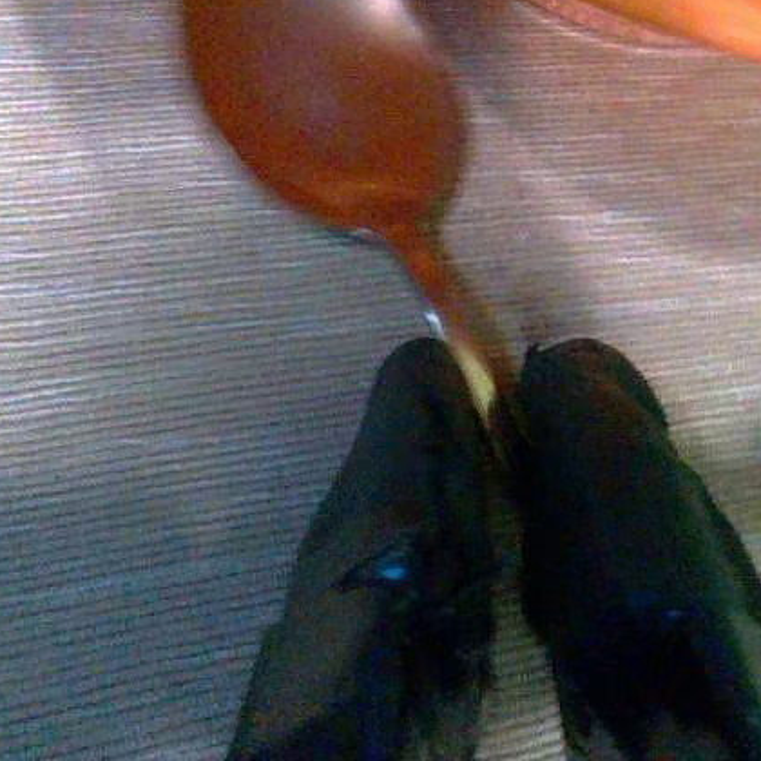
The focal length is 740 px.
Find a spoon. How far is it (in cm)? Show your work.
Location: (332, 82)
Edge pixels: (271, 193), (445, 66)
Span in pixels = √((445 - 271)² + (193 - 66)²) = 215 px
Physical span ≈ 3.3 cm
Depth = focal length · physical span / span in pixels = 740 · 3.3 / 215 = 11.4 cm
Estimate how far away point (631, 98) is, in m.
0.116
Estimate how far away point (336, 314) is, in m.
0.099
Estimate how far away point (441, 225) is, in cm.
10.7
